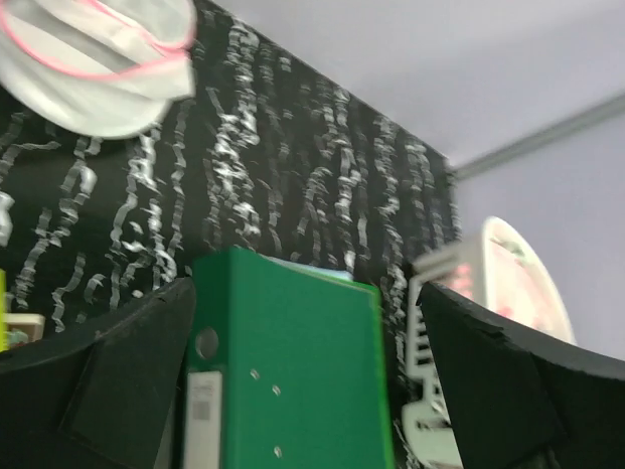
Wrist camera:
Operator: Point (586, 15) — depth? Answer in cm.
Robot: 61.5 cm
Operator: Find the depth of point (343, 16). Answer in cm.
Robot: 60.4 cm
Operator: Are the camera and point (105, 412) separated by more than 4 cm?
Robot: yes
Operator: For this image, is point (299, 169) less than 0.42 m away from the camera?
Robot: no
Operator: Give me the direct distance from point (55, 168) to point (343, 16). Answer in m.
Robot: 0.465 m
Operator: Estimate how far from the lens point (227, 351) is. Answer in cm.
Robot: 34.1 cm
